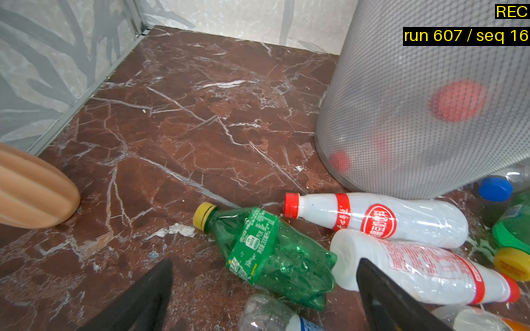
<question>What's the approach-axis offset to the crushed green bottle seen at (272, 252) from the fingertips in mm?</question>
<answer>The crushed green bottle seen at (272, 252): 71 mm.</answer>
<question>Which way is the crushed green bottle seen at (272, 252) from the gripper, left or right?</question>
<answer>Hmm, right.</answer>
